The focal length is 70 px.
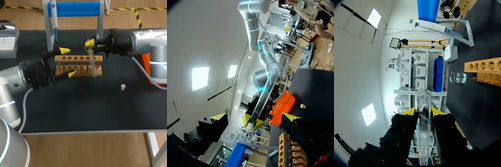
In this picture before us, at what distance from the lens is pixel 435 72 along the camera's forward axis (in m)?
2.115

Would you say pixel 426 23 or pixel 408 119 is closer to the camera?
pixel 408 119

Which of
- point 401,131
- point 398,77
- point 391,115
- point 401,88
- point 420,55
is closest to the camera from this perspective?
point 401,131

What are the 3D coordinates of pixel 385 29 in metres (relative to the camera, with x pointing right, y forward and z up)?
(-1.348, 2.149, 2.157)

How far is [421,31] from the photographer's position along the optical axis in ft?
6.823

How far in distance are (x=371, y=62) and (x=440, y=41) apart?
7.018 ft

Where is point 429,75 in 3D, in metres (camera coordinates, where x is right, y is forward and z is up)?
(0.373, 2.332, 0.241)

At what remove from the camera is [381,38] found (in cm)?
215.4

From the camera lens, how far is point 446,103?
26.72 inches

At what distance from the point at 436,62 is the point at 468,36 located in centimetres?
176.0

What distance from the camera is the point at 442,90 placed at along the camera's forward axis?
1.955m

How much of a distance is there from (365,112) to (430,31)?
3299mm

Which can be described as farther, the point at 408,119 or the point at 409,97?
the point at 409,97

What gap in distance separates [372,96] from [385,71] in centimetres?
101.3

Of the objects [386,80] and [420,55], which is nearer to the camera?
[420,55]

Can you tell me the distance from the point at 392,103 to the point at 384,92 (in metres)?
0.529

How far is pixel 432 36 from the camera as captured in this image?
207.5 cm

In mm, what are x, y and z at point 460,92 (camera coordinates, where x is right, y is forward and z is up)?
(273, 406, -59)

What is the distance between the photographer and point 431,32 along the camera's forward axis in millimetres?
2045

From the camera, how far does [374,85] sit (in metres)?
2.229

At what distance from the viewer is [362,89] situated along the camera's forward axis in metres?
1.636

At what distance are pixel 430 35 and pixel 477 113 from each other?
100.63 inches

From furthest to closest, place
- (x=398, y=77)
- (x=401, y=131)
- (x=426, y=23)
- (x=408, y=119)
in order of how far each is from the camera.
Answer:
(x=398, y=77)
(x=426, y=23)
(x=408, y=119)
(x=401, y=131)
